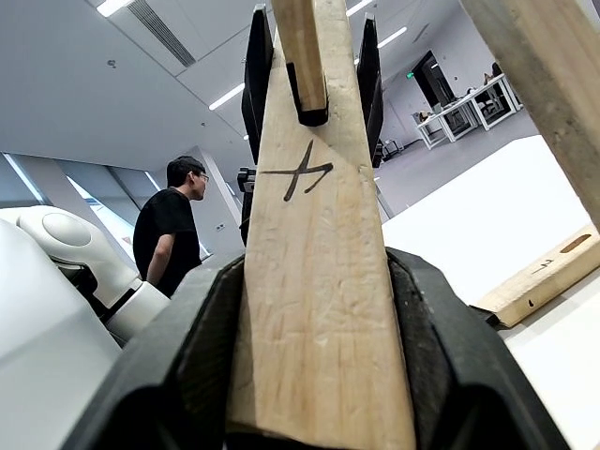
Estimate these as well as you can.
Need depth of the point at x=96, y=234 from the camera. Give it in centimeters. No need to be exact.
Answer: About 32 cm from the camera.
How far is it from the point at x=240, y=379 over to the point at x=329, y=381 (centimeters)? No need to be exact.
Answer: 2 cm or so.
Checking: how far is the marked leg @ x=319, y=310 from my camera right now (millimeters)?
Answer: 76 mm.
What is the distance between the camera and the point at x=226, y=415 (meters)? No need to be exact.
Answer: Roughly 0.07 m from the viewpoint.
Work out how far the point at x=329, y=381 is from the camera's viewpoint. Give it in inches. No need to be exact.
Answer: Around 3 in.
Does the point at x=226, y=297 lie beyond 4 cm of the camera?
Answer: Yes.
